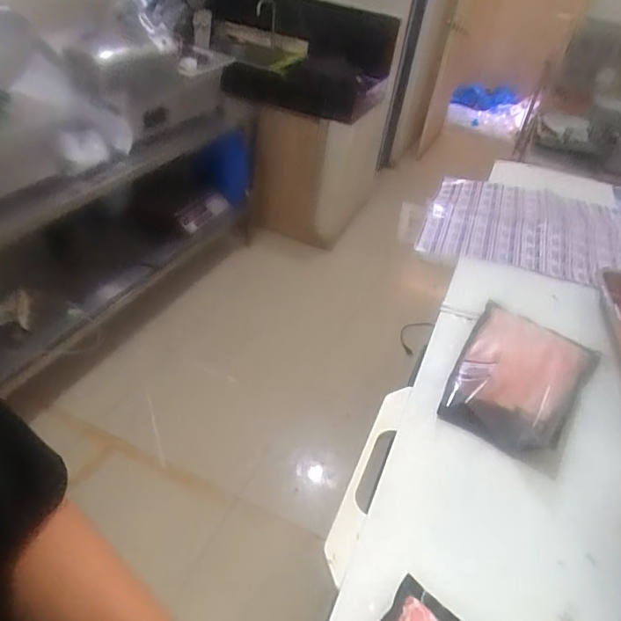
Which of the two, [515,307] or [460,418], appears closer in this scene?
[460,418]

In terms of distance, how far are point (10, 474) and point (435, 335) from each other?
0.684 meters

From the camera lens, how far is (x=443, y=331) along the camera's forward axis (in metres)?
0.879

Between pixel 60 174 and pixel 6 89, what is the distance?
26.9 centimetres

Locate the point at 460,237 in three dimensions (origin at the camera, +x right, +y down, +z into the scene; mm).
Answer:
(366, -177, 1219)

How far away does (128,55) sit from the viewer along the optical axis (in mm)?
1798

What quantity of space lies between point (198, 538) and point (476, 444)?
1.095m

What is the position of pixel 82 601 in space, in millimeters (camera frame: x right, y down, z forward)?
(-146, 186, 319)

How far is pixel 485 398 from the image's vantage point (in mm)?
751

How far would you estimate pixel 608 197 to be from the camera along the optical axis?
1.314 meters

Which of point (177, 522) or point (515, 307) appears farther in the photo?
point (177, 522)

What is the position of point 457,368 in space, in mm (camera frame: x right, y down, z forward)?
(223, 89, 757)

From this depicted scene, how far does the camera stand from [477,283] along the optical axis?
1.074 metres

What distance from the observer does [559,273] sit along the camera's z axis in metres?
1.040

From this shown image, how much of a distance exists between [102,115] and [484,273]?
1411 mm

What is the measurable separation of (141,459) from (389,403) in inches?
47.71

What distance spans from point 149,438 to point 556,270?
6.327 feet

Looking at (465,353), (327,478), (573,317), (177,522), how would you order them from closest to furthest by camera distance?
(465,353) → (573,317) → (177,522) → (327,478)

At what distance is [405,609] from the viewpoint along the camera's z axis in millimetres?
501

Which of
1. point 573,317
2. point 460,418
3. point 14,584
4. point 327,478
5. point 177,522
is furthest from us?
point 327,478

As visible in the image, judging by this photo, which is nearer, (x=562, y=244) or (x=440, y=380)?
(x=440, y=380)

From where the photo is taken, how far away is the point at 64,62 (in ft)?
5.762

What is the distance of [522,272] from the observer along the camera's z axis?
1.055 m
